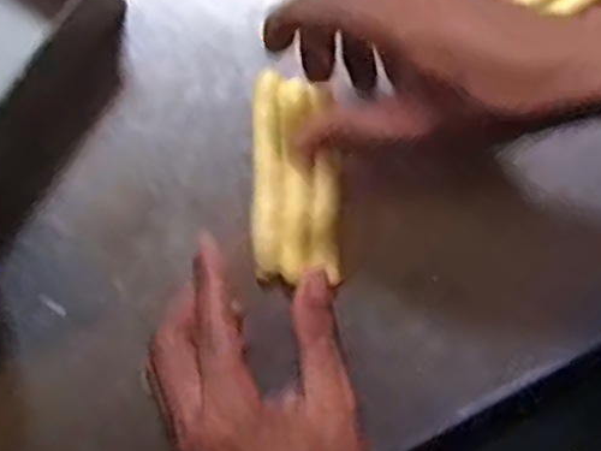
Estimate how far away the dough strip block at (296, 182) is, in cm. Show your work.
Endpoints: (292, 77), (296, 285)
True span ≈ 11.2 cm
Span in pixels = √((296 - 292)² + (285 - 77)²) = 208 px
Focal length ≈ 760 px
Depth = focal length × true span / span in pixels = 760 × 11.2 / 208 = 40.9 cm
